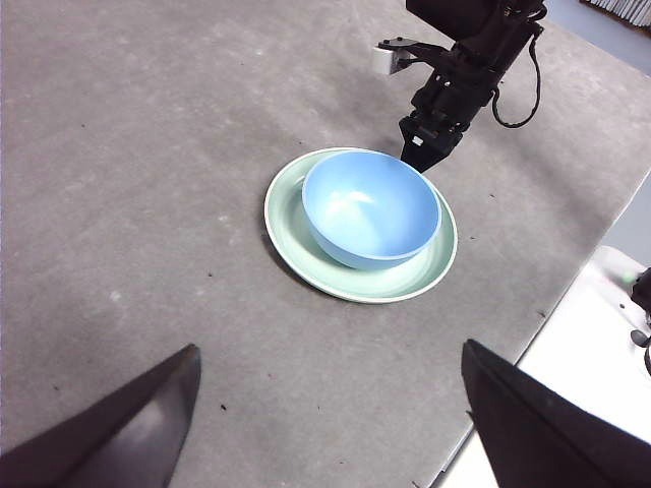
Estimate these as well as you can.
> The blue bowl at (371, 207): left or right of the hand? Answer in a sentence.
To bring the tool in line with the blue bowl at (371, 207), nudge it right.
> The green plate at (408, 280) on the left side of the tool?
no
> Report the distance the blue bowl at (371, 207) lies ahead of the fingertips along the gripper's heading. Answer in a sentence.
Ignoring sideways offset, the blue bowl at (371, 207) is ahead of the fingertips along the gripper's axis by 38.5 cm.
> Tell me the along-axis distance from the gripper's tips to the green plate at (408, 280). Answer in a sentence.
To be level with the green plate at (408, 280), the gripper must still advance 32.0 cm.
